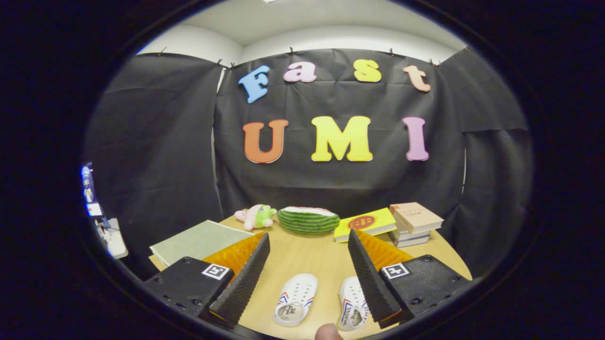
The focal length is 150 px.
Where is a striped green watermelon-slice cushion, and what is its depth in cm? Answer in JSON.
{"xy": [308, 220], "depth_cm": 62.1}
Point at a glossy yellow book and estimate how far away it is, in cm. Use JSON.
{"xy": [365, 223], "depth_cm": 61.5}
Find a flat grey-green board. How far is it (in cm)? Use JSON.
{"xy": [198, 241], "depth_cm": 34.4}
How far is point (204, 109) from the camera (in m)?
0.838
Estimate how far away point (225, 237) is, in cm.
39.0
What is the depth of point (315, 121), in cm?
84.7
